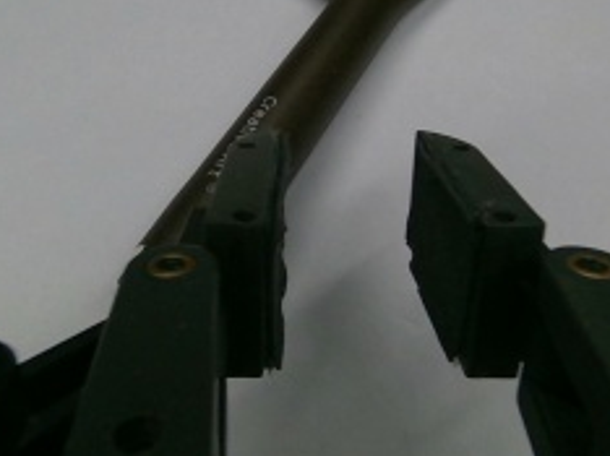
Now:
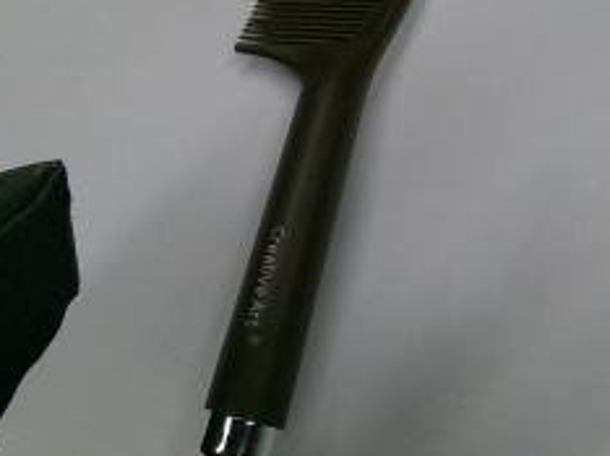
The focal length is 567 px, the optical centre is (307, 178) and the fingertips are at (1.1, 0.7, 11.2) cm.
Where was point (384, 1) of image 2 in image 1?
out of view
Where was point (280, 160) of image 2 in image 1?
[293, 49]
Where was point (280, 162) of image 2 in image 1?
[292, 51]
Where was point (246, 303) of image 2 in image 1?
[216, 156]
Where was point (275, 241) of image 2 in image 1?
[264, 107]
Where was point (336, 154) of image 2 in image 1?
[351, 56]
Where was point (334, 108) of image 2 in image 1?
[361, 16]
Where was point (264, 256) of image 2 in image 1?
[249, 118]
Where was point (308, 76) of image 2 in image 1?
out of view
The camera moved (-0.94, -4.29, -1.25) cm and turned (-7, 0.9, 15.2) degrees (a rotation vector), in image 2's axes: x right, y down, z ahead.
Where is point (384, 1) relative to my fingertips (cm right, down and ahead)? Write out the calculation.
Same point in image 1: out of view, so can't triangulate
Estimated depth ≈ 17.3 cm
Right of the camera = (x - centre x) * depth / focal length = (384 - 307) * 17.3 / 567 = 2.3 cm
Down from the camera = (y - centre y) * depth / focal length = (1 - 178) * 17.3 / 567 = -5.4 cm
From the fingertips = (right, down, depth) - fingertips = (2.3, -5.4, 17.3) - (1.1, 0.7, 11.2) = (1.2, -6.1, 6.1) cm
Would closing now pinch that exact spot? no
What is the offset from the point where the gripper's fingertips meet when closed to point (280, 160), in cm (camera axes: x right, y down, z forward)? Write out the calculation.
Same point in image 1: (293, 49)
Lens distortion: small
With the camera's turn undone = (293, 49) rotated by (7, -0.9, -15.2) degrees = (240, -16)
Disparity in y = -16 - 160 = -176 px
Pixels from centre = -16 - 178 = -194 px
Depth = (focal length * move down - pixels from centre * move ahead) / disparity = (567 * (-4.29) - (-194) * (-1.25)) / (-176) = (-2432.43 - 242.5) / (-176) = -2674.93 / (-176) = 15.2 cm
Right of the camera = (x - centre x) * depth / focal length = (280 - 307) * 15.2 / 567 = -0.7 cm
Down from the camera = (y - centre y) * depth / focal length = (160 - 178) * 15.2 / 567 = -0.5 cm
From the fingertips = (right, down, depth) - fingertips = (-0.7, -0.5, 15.2) - (1.1, 0.7, 11.2) = (-1.8, -1.2, 4.0) cm
Would closing now pinch that exact spot? no
